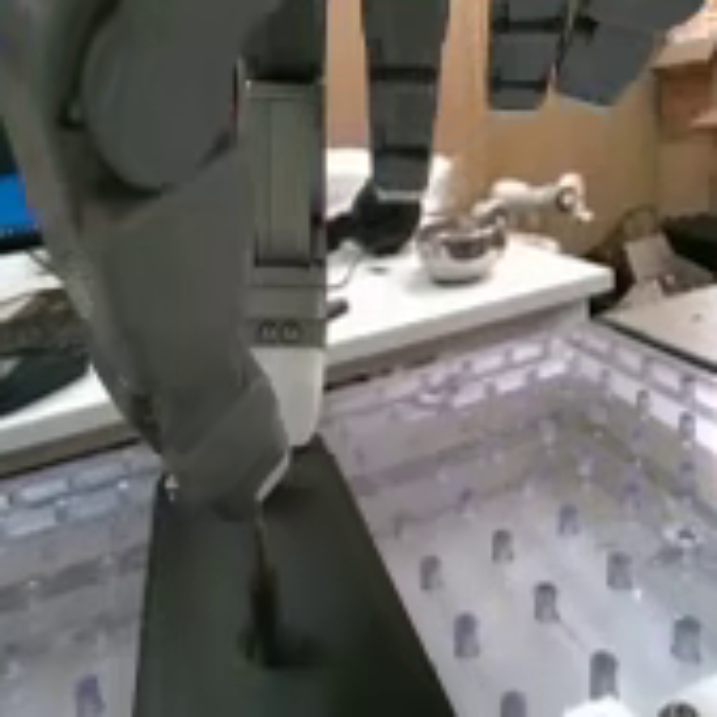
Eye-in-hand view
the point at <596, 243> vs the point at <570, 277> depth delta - 2.305 meters
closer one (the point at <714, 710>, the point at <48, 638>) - The point at <714, 710>
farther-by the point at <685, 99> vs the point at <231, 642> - 2.643 meters
